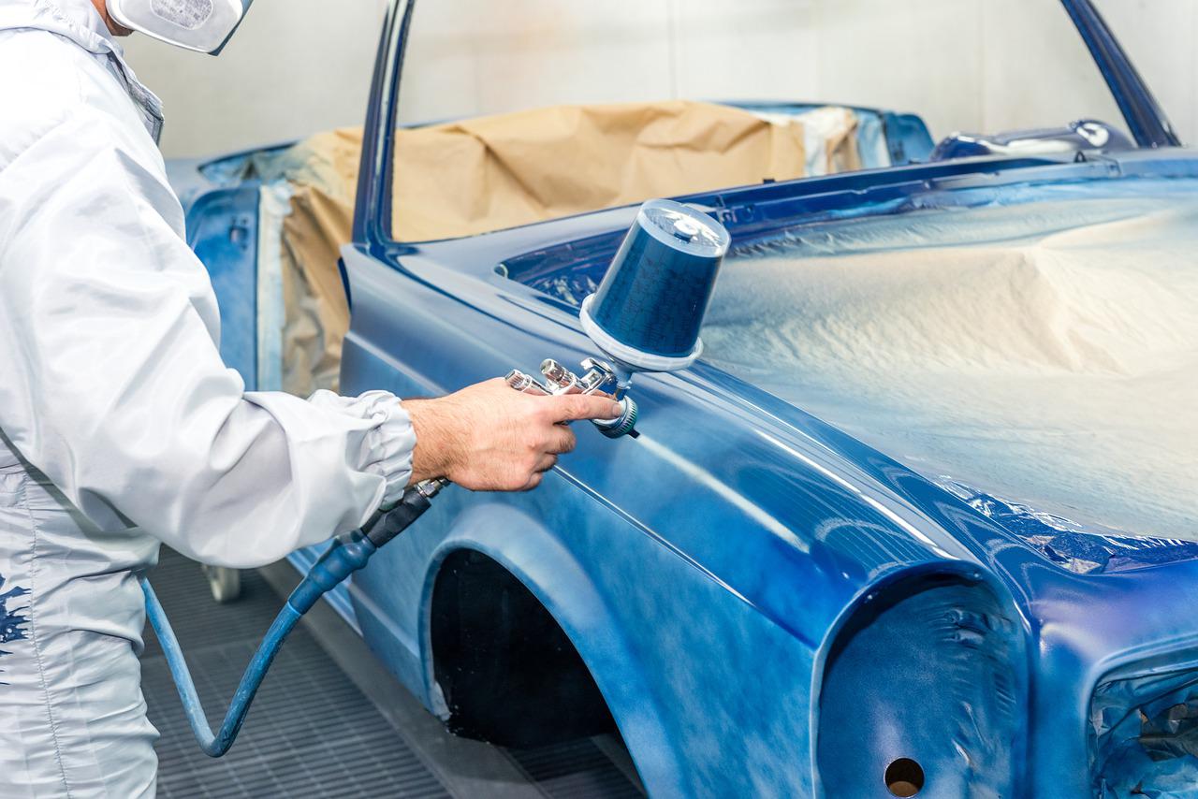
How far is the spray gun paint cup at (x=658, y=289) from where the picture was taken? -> 70.5in
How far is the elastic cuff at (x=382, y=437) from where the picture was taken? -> 71.4in
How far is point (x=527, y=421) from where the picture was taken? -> 72.2in
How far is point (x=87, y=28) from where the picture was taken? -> 74.7in
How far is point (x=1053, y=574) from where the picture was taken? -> 64.9in
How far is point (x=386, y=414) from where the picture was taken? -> 71.6in
